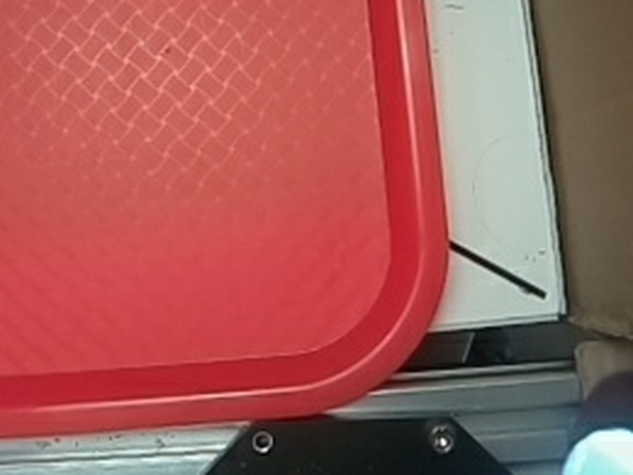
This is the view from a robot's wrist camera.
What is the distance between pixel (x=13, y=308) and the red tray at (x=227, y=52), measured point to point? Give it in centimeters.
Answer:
Somewhere around 11.9 cm.
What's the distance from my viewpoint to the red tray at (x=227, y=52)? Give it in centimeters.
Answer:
About 28.5 cm from the camera.
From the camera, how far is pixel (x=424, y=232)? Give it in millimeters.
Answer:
Close to 280 mm.
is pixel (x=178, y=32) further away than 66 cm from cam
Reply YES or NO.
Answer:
NO.
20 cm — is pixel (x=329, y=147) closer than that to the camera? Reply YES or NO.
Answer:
NO.
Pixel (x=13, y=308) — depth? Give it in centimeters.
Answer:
It's roughly 27.9 cm from the lens.
